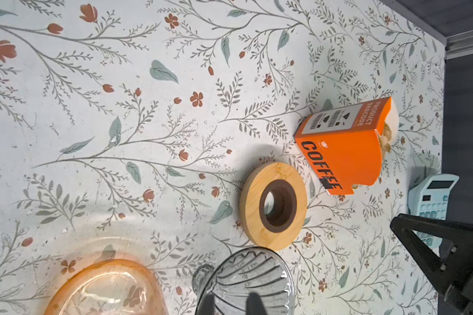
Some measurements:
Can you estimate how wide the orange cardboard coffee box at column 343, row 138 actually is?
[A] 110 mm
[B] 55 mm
[A] 110 mm
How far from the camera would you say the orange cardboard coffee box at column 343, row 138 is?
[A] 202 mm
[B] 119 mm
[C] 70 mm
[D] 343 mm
[D] 343 mm
